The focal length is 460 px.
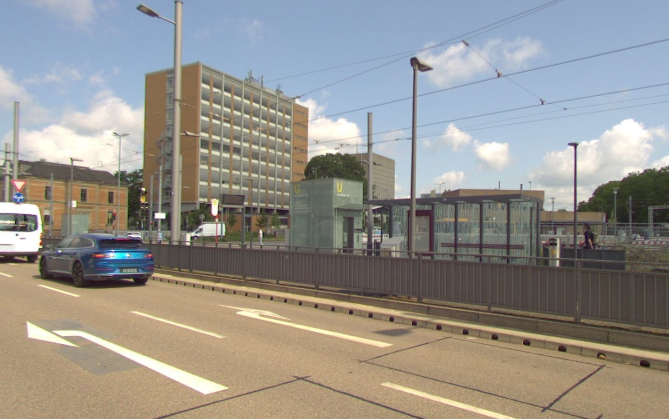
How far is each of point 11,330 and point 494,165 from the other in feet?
26.5

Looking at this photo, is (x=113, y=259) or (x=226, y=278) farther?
(x=226, y=278)

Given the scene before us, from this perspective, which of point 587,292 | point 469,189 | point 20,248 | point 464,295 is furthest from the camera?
point 469,189

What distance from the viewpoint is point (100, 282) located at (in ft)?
38.1

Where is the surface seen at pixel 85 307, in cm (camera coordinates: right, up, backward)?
(-503, -193, -965)

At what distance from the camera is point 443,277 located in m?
8.34

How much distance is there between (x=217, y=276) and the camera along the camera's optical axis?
1390cm

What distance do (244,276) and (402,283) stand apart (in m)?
5.22

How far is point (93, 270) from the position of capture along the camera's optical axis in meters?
11.8

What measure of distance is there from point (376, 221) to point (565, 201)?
11247 millimetres

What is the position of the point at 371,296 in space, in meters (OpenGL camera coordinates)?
(0.78, -1.77, -9.70)

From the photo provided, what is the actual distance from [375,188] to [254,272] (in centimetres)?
1486

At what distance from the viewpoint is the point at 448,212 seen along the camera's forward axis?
20106mm

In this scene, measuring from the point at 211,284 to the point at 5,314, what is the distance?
5.27 m

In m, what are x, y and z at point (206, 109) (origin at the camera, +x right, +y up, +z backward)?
(-3.97, 3.03, -14.78)

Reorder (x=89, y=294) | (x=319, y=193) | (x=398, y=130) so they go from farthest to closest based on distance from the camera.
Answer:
1. (x=319, y=193)
2. (x=398, y=130)
3. (x=89, y=294)

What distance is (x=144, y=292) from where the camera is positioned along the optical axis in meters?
12.3

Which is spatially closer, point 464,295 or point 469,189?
point 464,295

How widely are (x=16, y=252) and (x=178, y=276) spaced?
457 inches

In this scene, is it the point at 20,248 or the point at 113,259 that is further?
the point at 20,248

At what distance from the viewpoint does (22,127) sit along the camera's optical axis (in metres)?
28.6

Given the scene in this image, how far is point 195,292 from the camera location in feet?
41.1

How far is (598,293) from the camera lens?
21.3 feet
